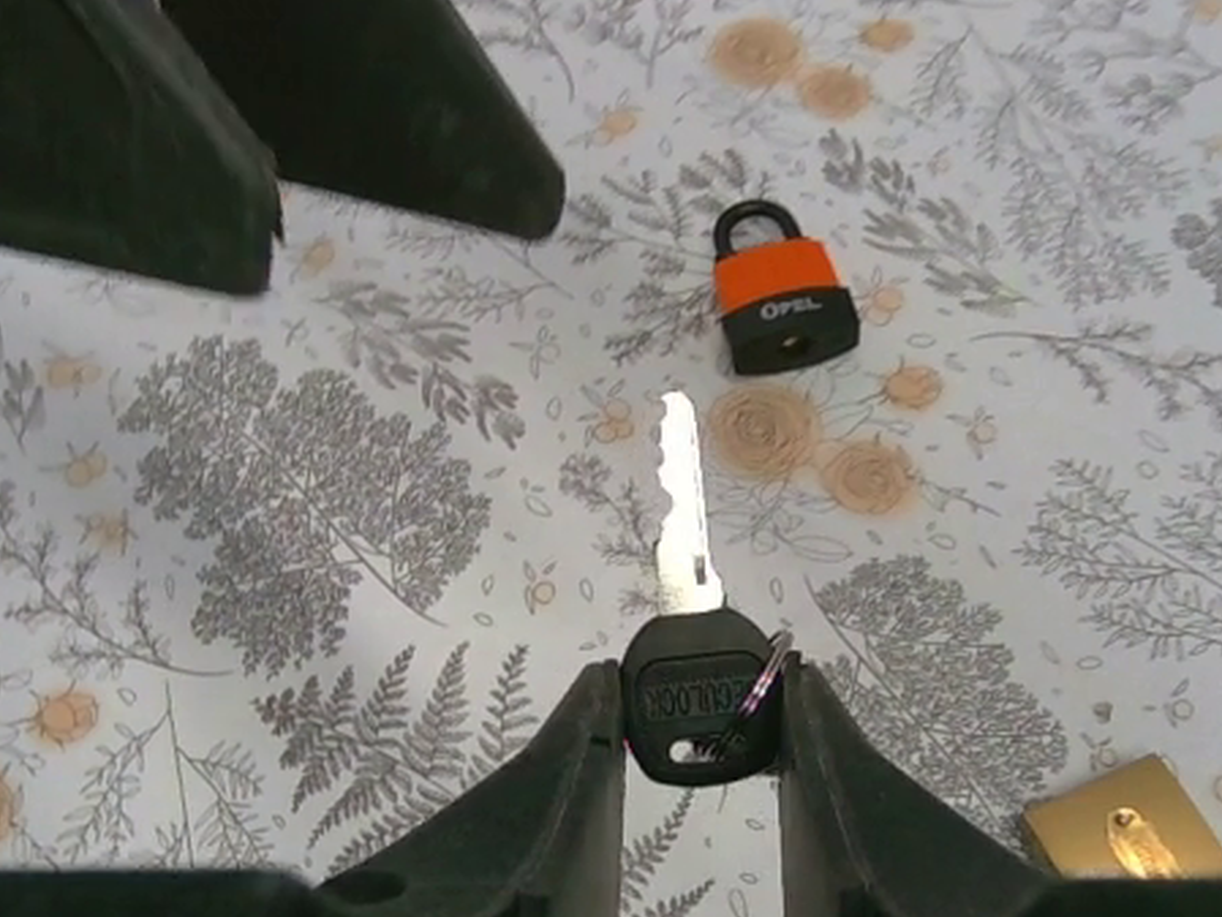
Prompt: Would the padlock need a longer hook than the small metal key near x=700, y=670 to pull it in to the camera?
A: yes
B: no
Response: A

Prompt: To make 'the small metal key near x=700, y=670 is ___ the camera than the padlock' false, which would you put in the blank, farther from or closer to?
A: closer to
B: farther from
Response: B

